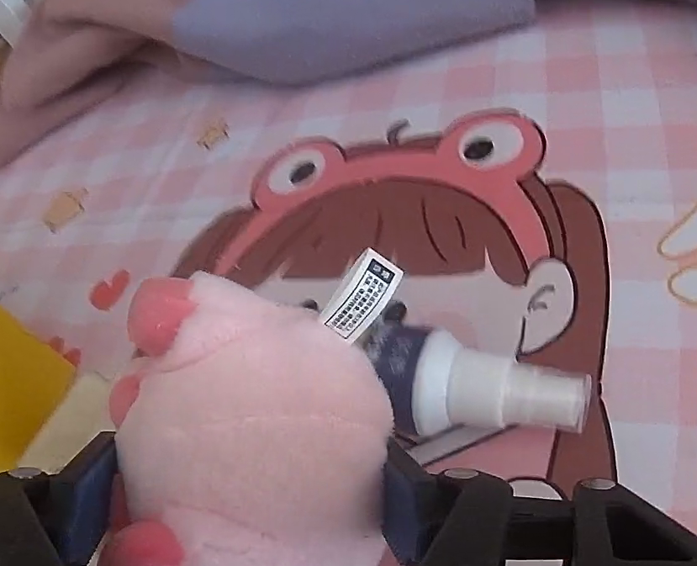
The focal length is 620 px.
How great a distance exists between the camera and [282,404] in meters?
0.12

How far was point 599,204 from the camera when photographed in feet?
0.74

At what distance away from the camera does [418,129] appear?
285 millimetres

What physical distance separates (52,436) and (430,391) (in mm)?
144

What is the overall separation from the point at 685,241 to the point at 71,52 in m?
0.39

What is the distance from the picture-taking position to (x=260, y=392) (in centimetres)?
11.6

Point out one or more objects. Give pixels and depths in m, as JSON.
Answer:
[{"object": "pink checked tabletop", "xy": [682, 157], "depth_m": 0.221}, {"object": "plush", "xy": [253, 435], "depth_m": 0.112}]

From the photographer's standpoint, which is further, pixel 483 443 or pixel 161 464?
pixel 483 443

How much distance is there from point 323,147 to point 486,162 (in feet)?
0.28

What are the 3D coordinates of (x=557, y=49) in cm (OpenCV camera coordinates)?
(10.6, -11.3, 28.3)

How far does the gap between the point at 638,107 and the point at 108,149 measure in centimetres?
32.0

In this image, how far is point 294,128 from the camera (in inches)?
12.65

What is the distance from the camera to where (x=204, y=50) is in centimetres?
33.1

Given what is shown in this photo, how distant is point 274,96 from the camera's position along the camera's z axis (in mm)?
347

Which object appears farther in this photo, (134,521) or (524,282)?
(524,282)

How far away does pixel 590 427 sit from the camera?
0.18m

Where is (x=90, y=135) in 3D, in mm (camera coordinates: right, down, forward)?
(-181, -107, 412)

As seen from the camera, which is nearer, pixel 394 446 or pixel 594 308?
pixel 394 446
